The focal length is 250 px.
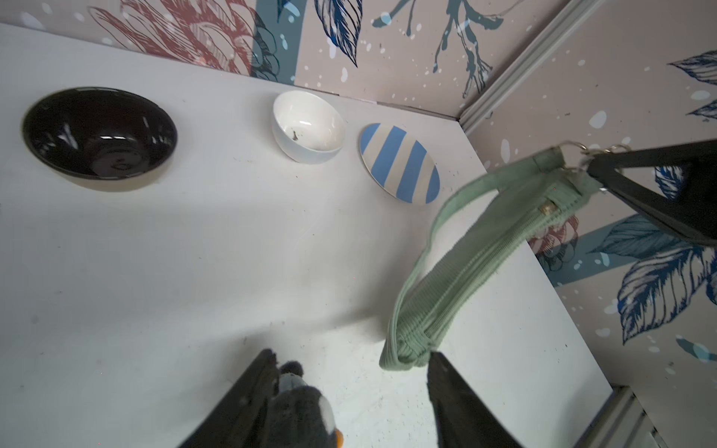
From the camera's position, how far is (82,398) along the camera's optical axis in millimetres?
204

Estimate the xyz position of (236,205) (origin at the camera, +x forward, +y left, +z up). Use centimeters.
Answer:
(33.8, 15.8, 1.7)

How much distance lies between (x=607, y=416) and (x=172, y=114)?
888mm

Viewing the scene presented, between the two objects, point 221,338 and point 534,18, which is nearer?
point 221,338

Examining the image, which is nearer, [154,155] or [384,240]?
[154,155]

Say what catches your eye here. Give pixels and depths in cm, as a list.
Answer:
- plush (299,415): 17.6 cm

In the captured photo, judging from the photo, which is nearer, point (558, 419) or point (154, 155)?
point (154, 155)

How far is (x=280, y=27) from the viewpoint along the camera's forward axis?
0.462 metres

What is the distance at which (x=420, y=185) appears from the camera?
0.538 meters

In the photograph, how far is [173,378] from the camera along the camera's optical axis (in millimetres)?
233

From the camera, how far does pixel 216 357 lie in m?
0.254

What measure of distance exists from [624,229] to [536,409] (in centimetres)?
41.6

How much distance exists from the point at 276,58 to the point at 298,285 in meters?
0.423

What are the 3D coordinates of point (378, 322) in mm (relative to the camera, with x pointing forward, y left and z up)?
(351, -34, -135)

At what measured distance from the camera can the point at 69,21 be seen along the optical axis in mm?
357

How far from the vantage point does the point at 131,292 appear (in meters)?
0.248

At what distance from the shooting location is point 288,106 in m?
0.405

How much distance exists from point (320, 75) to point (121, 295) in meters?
0.505
